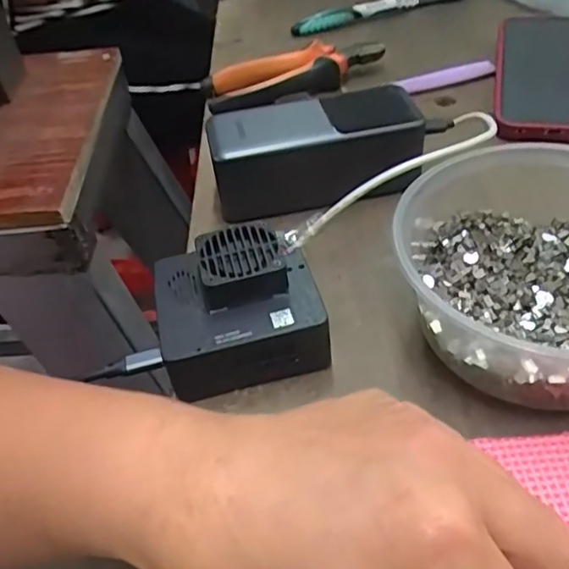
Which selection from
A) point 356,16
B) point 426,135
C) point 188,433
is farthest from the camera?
point 356,16

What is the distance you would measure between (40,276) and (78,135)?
0.135m

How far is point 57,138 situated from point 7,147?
0.050 m

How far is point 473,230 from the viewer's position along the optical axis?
0.316m

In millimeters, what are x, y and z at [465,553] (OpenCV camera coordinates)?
(43, 64, 144)

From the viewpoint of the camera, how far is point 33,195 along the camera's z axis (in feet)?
1.607

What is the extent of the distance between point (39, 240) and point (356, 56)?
301 millimetres

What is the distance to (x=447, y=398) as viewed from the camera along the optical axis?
0.923 ft

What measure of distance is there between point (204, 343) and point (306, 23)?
0.419m

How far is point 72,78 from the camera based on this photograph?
632 mm

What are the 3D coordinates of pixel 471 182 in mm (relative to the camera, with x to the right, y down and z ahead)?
(96, -53, 311)

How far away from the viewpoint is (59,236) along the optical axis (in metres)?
0.490

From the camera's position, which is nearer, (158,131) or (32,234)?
(32,234)

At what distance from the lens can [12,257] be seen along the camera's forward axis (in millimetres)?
505

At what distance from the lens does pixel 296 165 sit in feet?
1.204

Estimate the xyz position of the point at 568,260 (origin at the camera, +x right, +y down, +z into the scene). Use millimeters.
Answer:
(143, -12, 304)

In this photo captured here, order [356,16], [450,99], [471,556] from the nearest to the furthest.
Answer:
[471,556], [450,99], [356,16]

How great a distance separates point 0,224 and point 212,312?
11.08 inches

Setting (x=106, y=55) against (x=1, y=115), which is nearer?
(x=1, y=115)

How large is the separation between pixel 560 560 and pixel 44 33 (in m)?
1.004

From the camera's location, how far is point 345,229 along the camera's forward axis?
386 millimetres

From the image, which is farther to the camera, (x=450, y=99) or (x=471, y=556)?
(x=450, y=99)

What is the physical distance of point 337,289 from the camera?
0.332 meters
